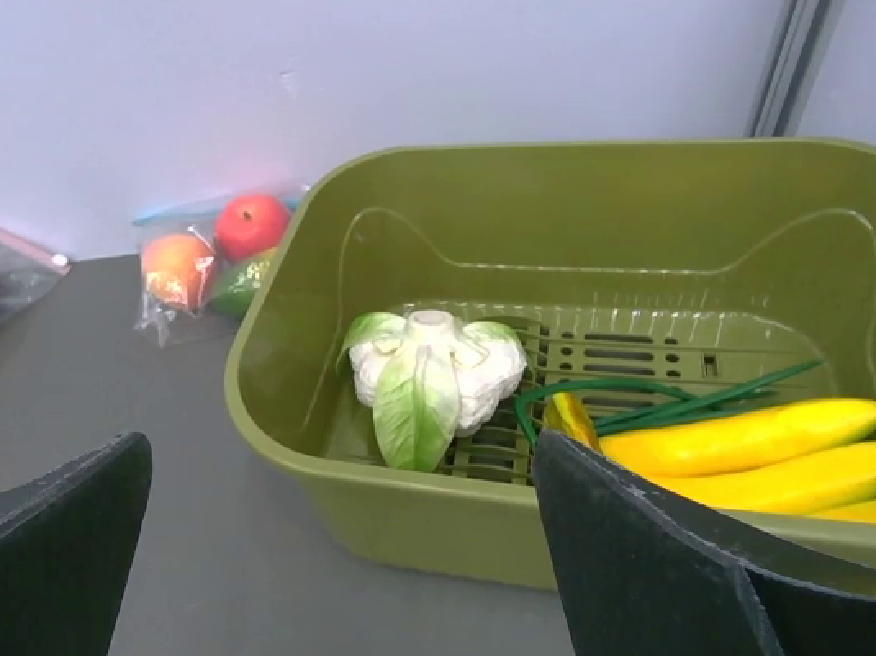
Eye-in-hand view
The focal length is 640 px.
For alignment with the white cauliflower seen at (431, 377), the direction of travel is right.
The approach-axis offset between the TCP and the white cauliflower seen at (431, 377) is 17.1cm.
